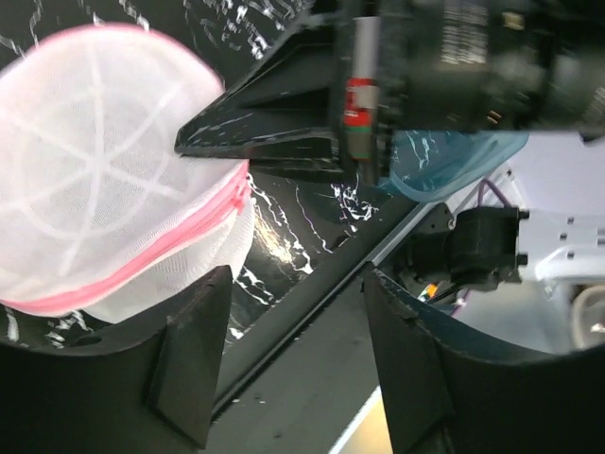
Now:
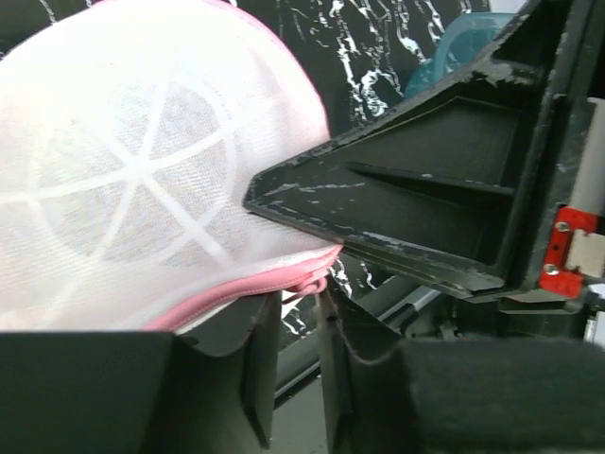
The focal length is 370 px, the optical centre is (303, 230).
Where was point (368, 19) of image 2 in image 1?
[272, 19]
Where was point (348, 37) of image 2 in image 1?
[258, 36]
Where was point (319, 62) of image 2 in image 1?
[236, 63]
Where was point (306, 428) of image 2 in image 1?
[294, 387]
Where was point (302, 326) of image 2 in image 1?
[270, 296]
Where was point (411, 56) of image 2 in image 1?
hidden
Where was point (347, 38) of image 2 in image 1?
[257, 37]
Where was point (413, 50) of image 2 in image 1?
hidden
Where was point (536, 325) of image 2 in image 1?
[472, 248]
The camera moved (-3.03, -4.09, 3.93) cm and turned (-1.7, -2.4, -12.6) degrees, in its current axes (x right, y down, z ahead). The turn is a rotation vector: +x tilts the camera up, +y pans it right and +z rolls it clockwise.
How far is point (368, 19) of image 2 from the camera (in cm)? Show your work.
Match in image 1: (272, 19)
Lens distortion: small
Corrected for the turn = (272, 19) rotated by (1.7, 2.4, 12.6) degrees = (336, 4)
Parallax in x = 336 − 368 = -32 px
Pixels from centre = 336 − 303 = 33 px
Depth = (focal length × move right − pixels from centre × move ahead) ÷ parallax = (370 × (-3.03) − 33 × 3.93) ÷ (-32) = (-1121.1 − 129.69) ÷ (-32) = -1250.79 ÷ (-32) = 39.1 cm
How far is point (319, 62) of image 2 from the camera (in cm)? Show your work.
Match in image 1: (236, 63)
Lens distortion: small
Corrected for the turn = (236, 63) rotated by (1.7, 2.4, 12.6) degrees = (290, 41)
Parallax in x = 290 − 319 = -29 px
Pixels from centre = 290 − 303 = -13 px
Depth = (focal length × move right − pixels from centre × move ahead) ÷ parallax = (370 × (-3.03) − (-13) × 3.93) ÷ (-29) = (-1121.1 − (-51.09)) ÷ (-29) = -1070.01 ÷ (-29) = 36.9 cm
